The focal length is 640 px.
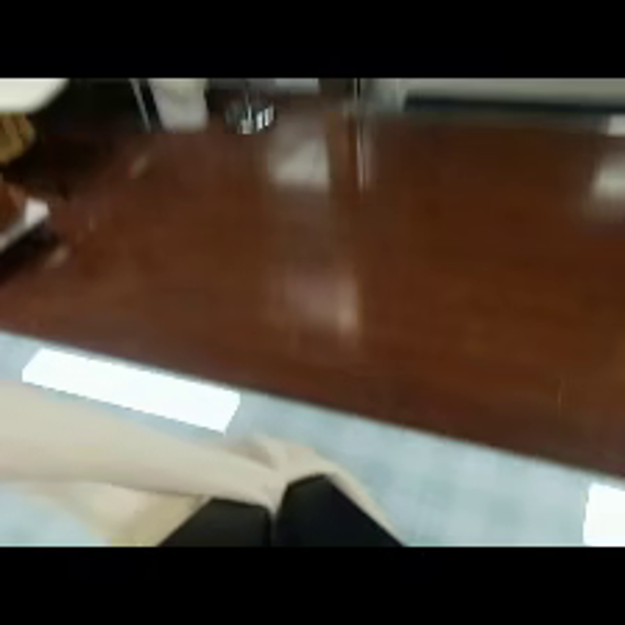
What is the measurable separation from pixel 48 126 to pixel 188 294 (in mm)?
734

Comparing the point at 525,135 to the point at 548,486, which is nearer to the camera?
the point at 548,486

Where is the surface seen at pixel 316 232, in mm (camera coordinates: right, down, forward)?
(75, -189, 1054)

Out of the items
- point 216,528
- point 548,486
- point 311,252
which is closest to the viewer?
point 216,528

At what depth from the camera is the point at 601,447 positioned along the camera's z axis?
0.706 metres

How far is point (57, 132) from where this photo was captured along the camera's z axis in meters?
1.442

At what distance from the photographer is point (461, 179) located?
109.0 cm

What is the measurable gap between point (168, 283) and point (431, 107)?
655mm

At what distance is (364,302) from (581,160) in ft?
1.598

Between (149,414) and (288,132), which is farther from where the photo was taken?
(288,132)

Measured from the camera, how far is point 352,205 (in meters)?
1.092

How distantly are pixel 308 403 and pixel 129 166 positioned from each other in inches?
29.10

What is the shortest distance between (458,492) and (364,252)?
43.1 cm

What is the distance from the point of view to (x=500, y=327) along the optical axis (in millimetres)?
844

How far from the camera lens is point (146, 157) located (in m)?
1.314

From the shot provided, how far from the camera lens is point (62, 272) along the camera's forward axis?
42.95 inches

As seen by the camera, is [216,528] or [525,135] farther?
[525,135]

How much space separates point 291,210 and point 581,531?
68.4 centimetres

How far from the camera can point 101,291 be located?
1034mm

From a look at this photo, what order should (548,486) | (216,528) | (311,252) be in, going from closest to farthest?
(216,528) → (548,486) → (311,252)

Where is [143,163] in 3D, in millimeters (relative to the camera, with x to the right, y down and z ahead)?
(-260, -375, 1302)

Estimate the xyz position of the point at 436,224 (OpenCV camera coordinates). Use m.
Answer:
(0.263, -0.195, 1.018)

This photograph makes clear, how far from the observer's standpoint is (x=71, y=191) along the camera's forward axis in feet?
4.173
